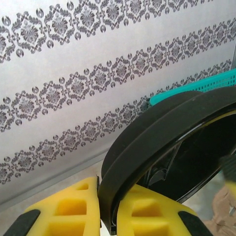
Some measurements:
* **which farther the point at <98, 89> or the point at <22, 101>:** the point at <98, 89>
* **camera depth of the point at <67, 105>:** 45.3 centimeters
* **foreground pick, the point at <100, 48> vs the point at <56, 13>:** the point at <56, 13>
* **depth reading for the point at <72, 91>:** 44.5 centimeters
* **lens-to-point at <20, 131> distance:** 42.2 centimeters
